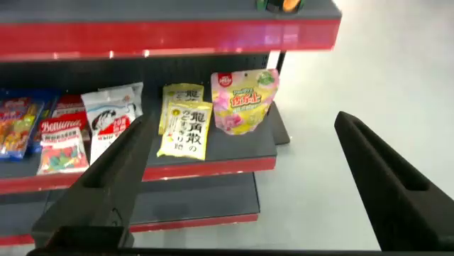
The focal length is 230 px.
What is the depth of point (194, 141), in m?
0.642
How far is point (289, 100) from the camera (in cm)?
146.0
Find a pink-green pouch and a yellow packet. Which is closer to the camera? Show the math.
Pink-green pouch: pixel (244, 99), depth ≈ 59.1 cm
Yellow packet: pixel (186, 131), depth ≈ 65.6 cm
Compare the depths: 59.1 < 65.6
Closer to the camera: pink-green pouch
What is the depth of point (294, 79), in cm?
155.1
